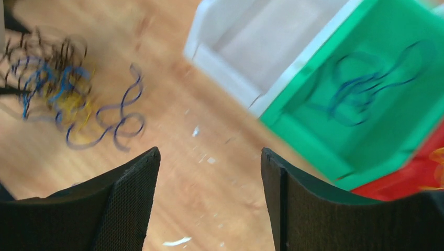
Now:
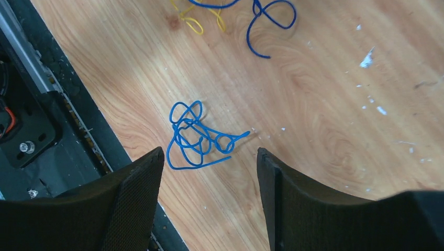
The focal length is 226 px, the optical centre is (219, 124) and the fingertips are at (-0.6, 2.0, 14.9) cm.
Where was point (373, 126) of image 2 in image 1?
[208, 172]
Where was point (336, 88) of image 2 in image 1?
[181, 152]
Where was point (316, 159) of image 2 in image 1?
[178, 202]
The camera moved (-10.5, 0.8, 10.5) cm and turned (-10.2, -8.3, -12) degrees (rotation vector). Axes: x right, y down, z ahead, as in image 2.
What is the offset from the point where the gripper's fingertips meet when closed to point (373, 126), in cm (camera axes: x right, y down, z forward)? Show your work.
Same point in image 1: (208, 172)
Lens distortion: small
Corrected for the turn = (208, 172) rotated by (10.2, 8.3, 12) degrees = (235, 131)
Shift in x = 235 - 373 = -138 px
Pixels from centre = 235 - 219 = 16 px
Depth = (focal length * move right - pixels from centre * move ahead) / shift = (226 * (-10.5) - 16 * 10.5) / (-138) = (-2373 - 168) / (-138) = -2541 / (-138) = 18.4 cm
Right of the camera = (x - centre x) * depth / focal length = (373 - 219) * 18.4 / 226 = 12.5 cm
Down from the camera = (y - centre y) * depth / focal length = (126 - 124) * 18.4 / 226 = 0.2 cm
From the fingertips = (right, down, depth) - fingertips = (12.5, 0.2, 18.4) - (-0.6, 2.0, 14.9) = (13.1, -1.8, 3.5) cm
Would closing now pinch that exact spot? no
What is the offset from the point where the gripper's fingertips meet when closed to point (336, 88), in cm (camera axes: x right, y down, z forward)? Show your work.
Same point in image 1: (181, 152)
Lens distortion: small
Corrected for the turn = (181, 152) rotated by (10.2, 8.3, 12) degrees = (213, 107)
Shift in x = 213 - 336 = -123 px
Pixels from centre = 213 - 219 = -6 px
Depth = (focal length * move right - pixels from centre * move ahead) / shift = (226 * (-10.5) - (-6) * 10.5) / (-123) = (-2373 - (-63)) / (-123) = -2310 / (-123) = 18.8 cm
Right of the camera = (x - centre x) * depth / focal length = (336 - 219) * 18.8 / 226 = 9.7 cm
Down from the camera = (y - centre y) * depth / focal length = (88 - 124) * 18.8 / 226 = -3.0 cm
From the fingertips = (right, down, depth) - fingertips = (9.7, -3.0, 18.8) - (-0.6, 2.0, 14.9) = (10.3, -5.0, 3.9) cm
Would closing now pinch that exact spot? no
